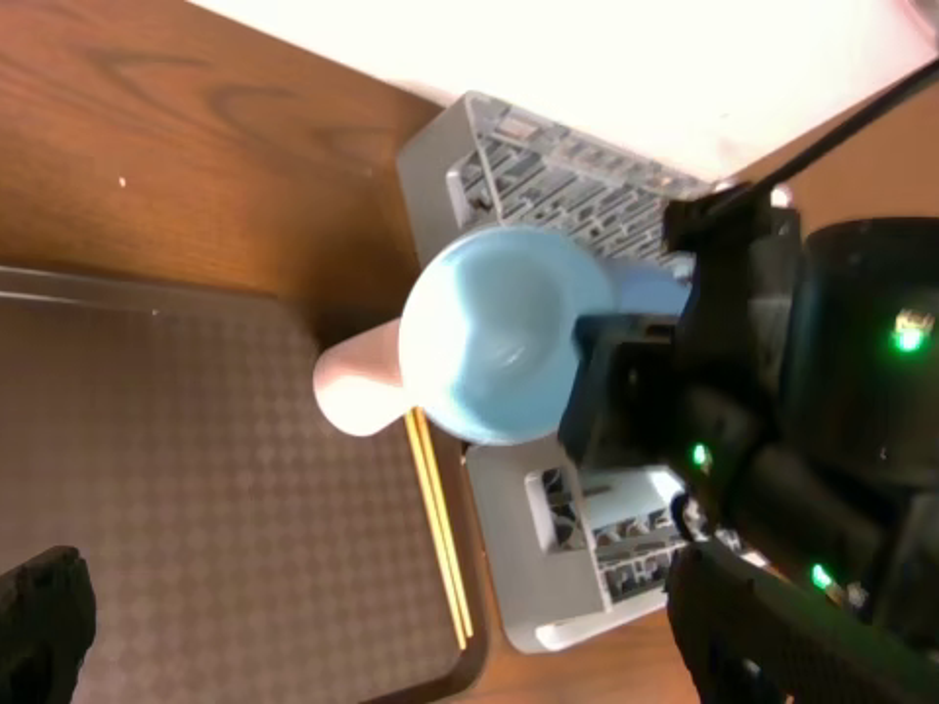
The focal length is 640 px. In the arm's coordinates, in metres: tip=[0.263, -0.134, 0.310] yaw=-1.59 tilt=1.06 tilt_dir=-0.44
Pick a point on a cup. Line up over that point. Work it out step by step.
Cup: pixel (474, 360)
Going straight down, the gripper lands at: (8, 639)
Error right in the image ≈ 0.159 m
Error up in the image ≈ 0.135 m
Image right, in the arm's axes = (cos(yaw), sin(yaw)) = (cos(-1.59), sin(-1.59)) = (-0.019, -1.000)
Image up, in the arm's axes = (-sin(yaw), cos(yaw)) = (1.000, -0.019)
Move = error right × image right + error up × image up = 0.159 × (-0.019, -1.000) + 0.135 × (1.000, -0.019) = (0.132, -0.162) m
Goal = tip + move = (0.263, -0.134) + (0.132, -0.162) = (0.395, -0.296) m
Length of the move = √(0.132² + (-0.162)²) = 0.209 m
Lined up before the move (within 0.02 m)? 0.209 ≥ 0.02, so no
